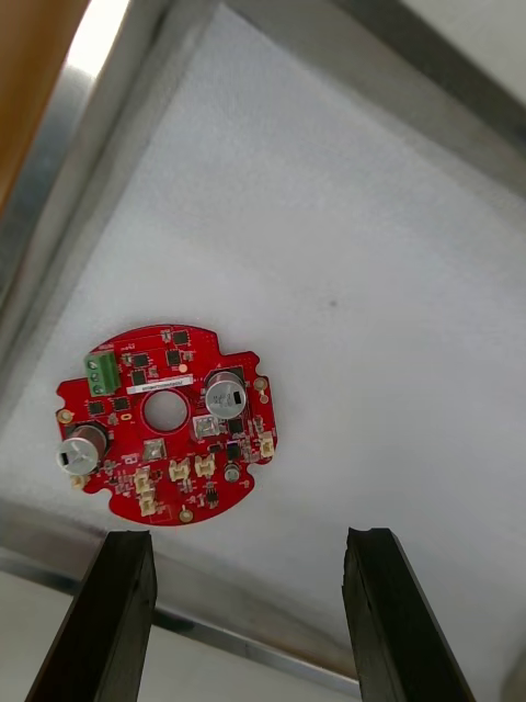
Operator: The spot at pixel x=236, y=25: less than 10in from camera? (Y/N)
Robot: Y
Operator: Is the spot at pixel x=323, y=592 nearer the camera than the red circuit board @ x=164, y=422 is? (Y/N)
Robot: N
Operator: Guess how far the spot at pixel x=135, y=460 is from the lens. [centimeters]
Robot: That's 18.7cm.
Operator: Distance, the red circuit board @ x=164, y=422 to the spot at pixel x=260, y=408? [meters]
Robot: ~0.042m
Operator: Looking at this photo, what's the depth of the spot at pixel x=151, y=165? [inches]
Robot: 6.4in.
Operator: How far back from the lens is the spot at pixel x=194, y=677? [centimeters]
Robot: The depth is 25.5cm.
